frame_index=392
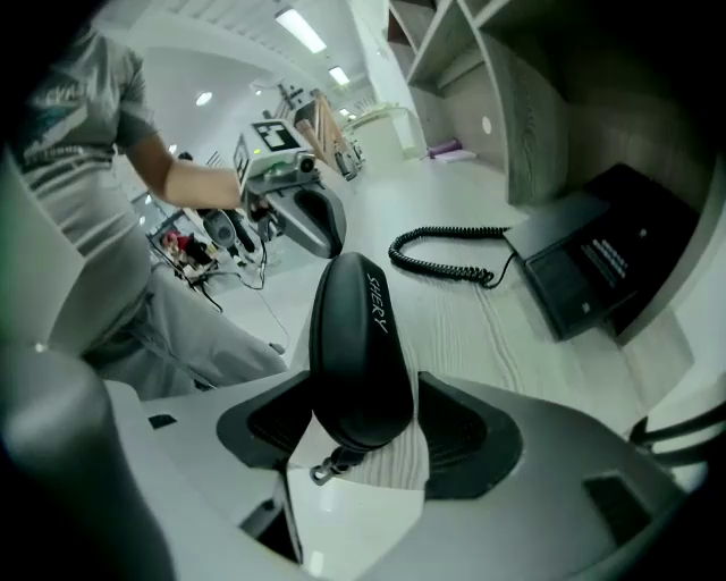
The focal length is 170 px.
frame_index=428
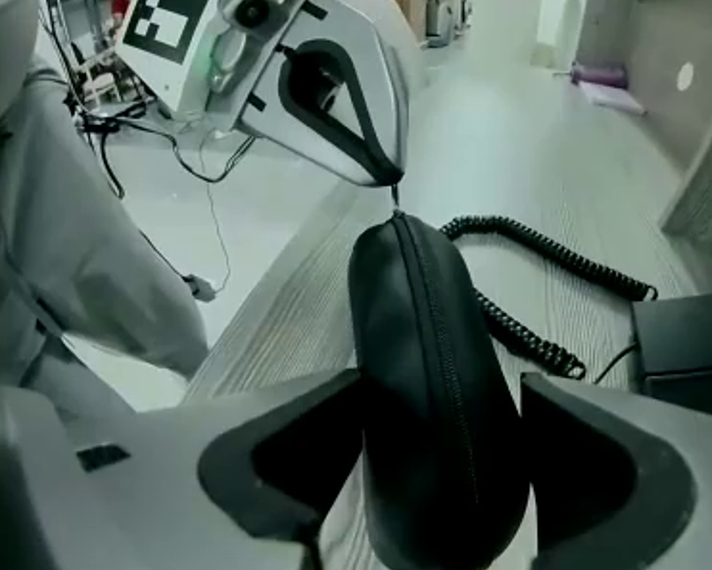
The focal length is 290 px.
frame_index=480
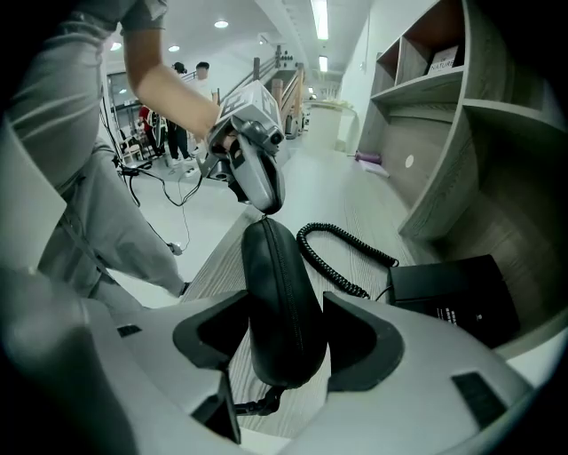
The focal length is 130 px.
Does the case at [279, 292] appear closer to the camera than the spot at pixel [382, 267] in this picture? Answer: Yep
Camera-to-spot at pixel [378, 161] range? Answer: About 23.5 inches
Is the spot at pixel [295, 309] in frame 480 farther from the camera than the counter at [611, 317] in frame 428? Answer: Nope
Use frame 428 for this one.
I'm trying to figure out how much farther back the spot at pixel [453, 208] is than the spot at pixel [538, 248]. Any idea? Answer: About 2.1 inches
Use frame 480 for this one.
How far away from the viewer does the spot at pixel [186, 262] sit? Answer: About 31.1 inches
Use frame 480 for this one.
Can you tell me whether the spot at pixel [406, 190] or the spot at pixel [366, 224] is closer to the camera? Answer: The spot at pixel [366, 224]
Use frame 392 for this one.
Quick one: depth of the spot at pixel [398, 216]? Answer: About 12.6 inches
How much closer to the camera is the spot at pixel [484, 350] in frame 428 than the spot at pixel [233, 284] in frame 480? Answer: 1.9 inches
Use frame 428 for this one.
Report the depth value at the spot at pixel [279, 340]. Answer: About 7.5 inches
